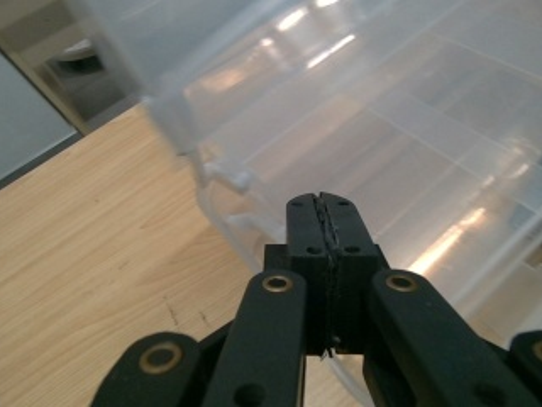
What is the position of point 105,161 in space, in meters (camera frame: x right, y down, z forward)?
(-0.188, -0.047, 0.421)

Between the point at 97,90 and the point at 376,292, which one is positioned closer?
the point at 376,292

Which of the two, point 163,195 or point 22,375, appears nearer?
point 22,375

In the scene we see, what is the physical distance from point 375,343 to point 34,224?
419 millimetres

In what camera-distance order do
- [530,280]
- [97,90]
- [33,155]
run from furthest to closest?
[97,90]
[33,155]
[530,280]

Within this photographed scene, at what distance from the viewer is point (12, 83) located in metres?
1.17

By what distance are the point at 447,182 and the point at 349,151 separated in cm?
7.3

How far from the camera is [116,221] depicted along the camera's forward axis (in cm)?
36.8

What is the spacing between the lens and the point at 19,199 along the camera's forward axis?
16.54 inches

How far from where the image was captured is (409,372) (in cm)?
5.6

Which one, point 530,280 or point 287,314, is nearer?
point 287,314

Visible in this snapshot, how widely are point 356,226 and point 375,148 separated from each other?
0.20 meters

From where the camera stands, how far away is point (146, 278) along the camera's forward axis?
322mm

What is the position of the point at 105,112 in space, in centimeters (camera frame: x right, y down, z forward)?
(-68.5, -37.7, 153.4)

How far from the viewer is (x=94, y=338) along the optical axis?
303 mm

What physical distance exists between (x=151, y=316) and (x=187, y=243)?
68mm

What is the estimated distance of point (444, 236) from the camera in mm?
241

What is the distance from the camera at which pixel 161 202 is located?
1.204 ft

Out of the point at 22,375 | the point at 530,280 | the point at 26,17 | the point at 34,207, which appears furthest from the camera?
the point at 26,17

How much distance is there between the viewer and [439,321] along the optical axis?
6.0cm

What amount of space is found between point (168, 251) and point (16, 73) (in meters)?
1.18

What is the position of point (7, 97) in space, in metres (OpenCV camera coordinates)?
(-0.848, -0.341, 1.191)

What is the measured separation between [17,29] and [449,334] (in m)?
1.44
